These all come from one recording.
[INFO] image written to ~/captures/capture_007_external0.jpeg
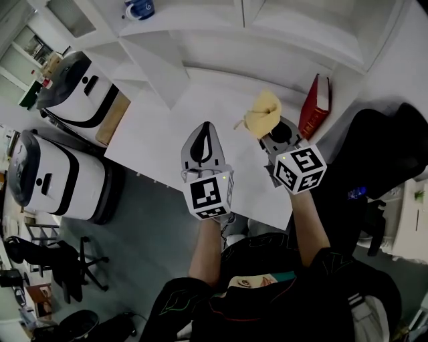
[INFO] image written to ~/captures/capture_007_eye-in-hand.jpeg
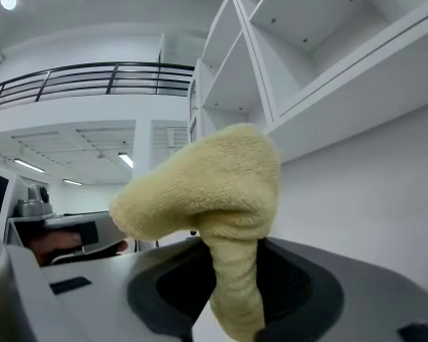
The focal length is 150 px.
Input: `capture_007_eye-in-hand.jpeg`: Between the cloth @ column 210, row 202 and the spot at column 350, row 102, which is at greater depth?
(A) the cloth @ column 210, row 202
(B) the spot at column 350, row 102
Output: (B)
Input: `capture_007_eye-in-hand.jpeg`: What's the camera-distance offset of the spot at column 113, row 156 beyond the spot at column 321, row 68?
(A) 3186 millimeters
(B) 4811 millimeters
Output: (A)
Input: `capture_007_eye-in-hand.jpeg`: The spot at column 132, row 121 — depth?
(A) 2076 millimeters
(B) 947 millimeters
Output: (A)
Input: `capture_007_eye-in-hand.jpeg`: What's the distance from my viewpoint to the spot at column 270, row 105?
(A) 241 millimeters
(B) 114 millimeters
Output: (A)
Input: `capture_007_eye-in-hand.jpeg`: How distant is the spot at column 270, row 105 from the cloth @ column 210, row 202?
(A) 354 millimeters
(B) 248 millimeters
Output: (B)
